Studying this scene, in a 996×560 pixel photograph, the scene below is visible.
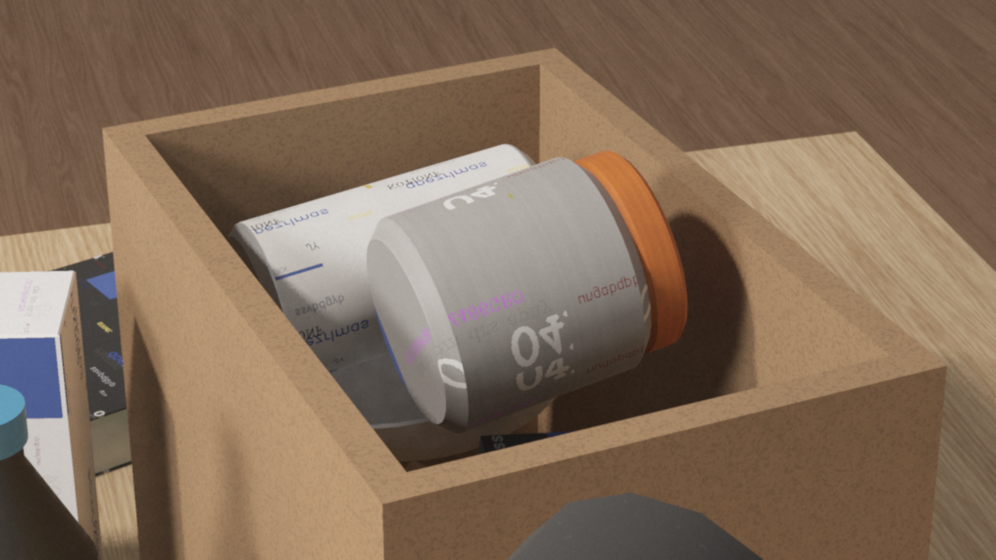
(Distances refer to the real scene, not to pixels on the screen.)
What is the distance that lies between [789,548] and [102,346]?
19.27 inches

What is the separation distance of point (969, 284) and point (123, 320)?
518 millimetres

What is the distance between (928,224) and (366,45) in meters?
1.962

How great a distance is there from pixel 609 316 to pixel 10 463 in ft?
0.701

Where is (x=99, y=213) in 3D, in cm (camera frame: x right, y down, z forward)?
(-46.4, -7.8, 282.1)

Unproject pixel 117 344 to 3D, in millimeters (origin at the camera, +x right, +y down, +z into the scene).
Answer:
(-187, 32, 1193)

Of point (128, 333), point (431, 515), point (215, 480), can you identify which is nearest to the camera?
point (431, 515)

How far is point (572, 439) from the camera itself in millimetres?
755

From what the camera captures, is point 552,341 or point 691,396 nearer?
point 552,341

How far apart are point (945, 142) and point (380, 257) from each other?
220.6 centimetres

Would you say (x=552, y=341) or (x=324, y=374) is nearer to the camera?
(x=324, y=374)

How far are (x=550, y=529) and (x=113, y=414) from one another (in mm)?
672

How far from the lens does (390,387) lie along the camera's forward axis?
3.272 feet

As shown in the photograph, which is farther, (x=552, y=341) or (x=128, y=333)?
(x=128, y=333)

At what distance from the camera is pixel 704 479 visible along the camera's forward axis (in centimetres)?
77.2

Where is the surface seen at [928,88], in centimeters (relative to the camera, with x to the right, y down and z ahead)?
(55.9, -24.9, 313.8)

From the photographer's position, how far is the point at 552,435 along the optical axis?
892 mm

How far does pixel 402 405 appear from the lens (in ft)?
3.226

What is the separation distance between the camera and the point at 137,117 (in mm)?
3064

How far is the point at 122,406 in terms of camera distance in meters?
1.140

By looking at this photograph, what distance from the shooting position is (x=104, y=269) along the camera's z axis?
1263 millimetres

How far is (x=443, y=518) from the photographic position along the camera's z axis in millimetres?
735

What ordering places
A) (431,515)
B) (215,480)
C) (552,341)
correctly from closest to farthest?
1. (431,515)
2. (552,341)
3. (215,480)
